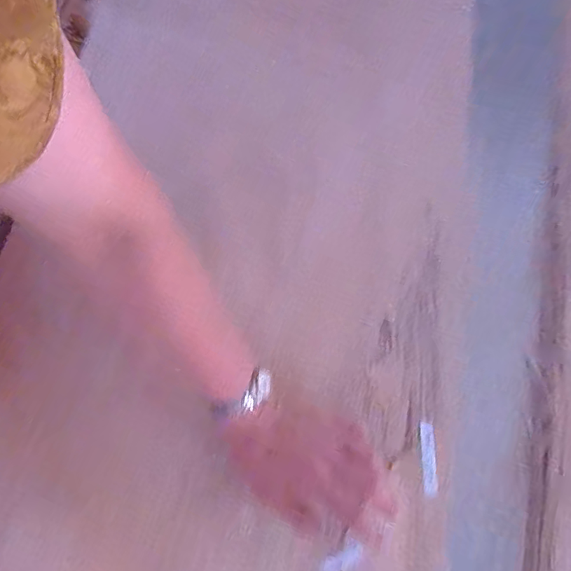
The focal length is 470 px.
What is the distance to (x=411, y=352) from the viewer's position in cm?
54.3

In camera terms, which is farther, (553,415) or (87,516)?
(553,415)

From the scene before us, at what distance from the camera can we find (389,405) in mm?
532

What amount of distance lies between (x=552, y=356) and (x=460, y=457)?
0.470ft

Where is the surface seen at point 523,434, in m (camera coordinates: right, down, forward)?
(0.235, 0.144, 0.541)

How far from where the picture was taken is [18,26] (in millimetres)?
160

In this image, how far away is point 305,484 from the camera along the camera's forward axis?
47.0cm

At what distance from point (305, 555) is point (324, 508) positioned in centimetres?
5.2

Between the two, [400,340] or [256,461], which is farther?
[400,340]

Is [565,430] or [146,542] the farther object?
[565,430]

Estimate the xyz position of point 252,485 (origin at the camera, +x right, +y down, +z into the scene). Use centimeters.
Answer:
(-3.6, 18.6, 48.2)

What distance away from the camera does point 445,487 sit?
0.532 meters

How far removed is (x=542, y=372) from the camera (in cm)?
54.6

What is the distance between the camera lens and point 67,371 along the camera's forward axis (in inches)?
19.85

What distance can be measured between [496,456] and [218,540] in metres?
0.289

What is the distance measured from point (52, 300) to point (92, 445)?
6.19 inches

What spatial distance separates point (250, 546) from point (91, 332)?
10.11 inches

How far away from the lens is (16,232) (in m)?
0.467

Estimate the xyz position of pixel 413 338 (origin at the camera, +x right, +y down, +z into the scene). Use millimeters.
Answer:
(132, 51, 543)

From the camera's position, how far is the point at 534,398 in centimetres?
54.5

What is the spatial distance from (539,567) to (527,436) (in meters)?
0.116
